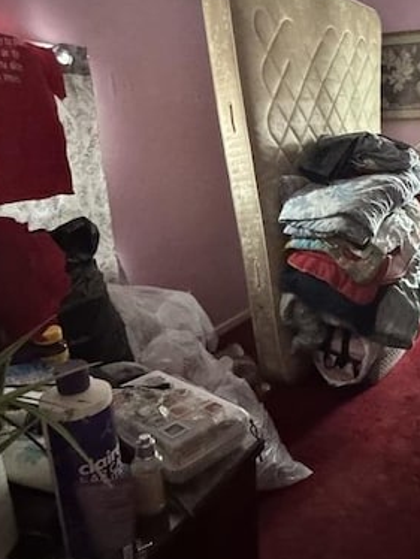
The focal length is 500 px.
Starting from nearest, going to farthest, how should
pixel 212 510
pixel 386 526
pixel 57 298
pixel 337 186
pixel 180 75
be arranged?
pixel 57 298 → pixel 212 510 → pixel 386 526 → pixel 337 186 → pixel 180 75

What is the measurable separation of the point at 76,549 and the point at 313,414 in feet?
5.92

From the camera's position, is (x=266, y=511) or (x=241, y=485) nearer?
(x=241, y=485)

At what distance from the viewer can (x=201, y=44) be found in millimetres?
3009

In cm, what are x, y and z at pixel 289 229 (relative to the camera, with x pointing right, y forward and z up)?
(39, 232, 23)

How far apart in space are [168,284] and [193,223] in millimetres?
415

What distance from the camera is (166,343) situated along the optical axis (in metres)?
2.00

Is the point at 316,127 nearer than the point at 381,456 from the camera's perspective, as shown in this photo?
No

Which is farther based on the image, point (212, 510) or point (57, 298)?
point (212, 510)

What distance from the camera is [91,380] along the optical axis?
62 cm

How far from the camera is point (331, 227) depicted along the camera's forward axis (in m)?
2.12

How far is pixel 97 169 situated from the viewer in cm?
243

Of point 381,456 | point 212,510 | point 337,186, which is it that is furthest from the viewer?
point 337,186

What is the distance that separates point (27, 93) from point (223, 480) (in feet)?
5.81

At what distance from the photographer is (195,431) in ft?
2.42

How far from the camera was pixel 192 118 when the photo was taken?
3002 millimetres

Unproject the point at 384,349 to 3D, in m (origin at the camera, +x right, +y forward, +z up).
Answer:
(0.91, 2.42, -0.36)

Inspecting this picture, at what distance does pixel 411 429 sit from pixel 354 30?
7.45 feet

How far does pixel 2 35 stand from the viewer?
1990 mm

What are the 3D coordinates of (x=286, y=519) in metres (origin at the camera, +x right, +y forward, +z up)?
(0.27, 1.66, -0.82)

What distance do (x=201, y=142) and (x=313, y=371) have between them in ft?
4.99

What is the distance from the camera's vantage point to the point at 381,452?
6.28ft

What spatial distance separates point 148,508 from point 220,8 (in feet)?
6.82
